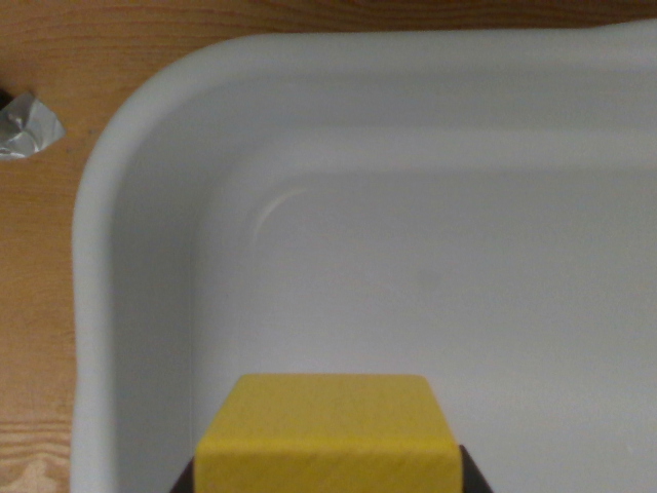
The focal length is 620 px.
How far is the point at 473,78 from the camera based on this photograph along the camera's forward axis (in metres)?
0.277

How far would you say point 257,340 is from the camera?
1.289ft

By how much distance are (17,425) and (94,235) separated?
8.66 inches

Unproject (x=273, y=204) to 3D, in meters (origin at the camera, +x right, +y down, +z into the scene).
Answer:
(-0.036, -0.030, 0.384)

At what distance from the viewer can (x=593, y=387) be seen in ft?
1.270

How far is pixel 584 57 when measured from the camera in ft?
0.858

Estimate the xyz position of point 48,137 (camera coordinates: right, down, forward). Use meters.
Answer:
(-0.182, -0.074, 0.404)

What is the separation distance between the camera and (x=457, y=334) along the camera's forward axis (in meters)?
0.387

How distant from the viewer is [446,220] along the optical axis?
38.0 cm

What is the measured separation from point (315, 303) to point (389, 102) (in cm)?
13.0

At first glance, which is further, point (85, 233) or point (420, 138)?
point (420, 138)

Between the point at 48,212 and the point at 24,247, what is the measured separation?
2.9 centimetres

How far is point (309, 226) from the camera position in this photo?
38.4cm

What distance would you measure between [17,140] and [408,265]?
0.850 ft

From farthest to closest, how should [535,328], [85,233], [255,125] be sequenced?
[535,328] > [255,125] > [85,233]

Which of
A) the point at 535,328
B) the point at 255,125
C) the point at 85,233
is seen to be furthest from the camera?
the point at 535,328

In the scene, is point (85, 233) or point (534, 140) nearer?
point (85, 233)

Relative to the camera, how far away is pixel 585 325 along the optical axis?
383mm

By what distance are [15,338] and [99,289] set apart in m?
0.176

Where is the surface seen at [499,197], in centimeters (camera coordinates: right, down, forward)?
(10.0, -3.3, 37.8)

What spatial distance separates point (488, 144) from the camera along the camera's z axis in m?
0.375

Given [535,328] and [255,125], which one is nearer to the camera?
[255,125]

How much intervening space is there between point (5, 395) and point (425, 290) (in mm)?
289
